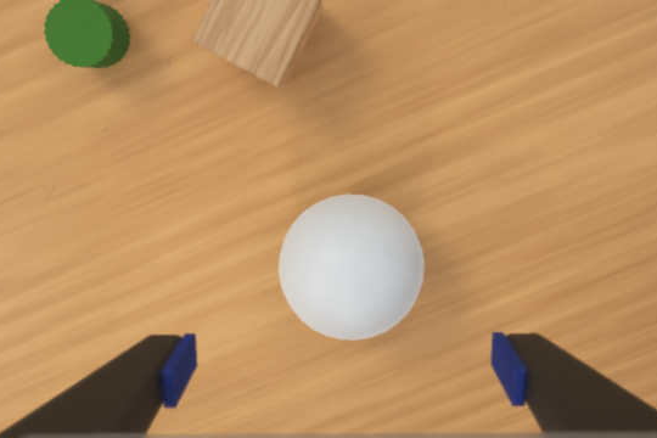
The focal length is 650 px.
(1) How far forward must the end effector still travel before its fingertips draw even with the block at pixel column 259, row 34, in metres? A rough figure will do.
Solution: 0.12 m.
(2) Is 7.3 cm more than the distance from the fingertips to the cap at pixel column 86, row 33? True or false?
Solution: False.
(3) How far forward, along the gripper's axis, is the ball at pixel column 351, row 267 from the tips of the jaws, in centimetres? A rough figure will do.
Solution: 10 cm.
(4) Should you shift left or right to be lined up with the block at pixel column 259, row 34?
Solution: Left.
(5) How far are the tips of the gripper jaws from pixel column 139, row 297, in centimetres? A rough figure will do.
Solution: 18 cm.
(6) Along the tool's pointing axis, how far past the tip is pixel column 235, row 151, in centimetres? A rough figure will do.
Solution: 15 cm.
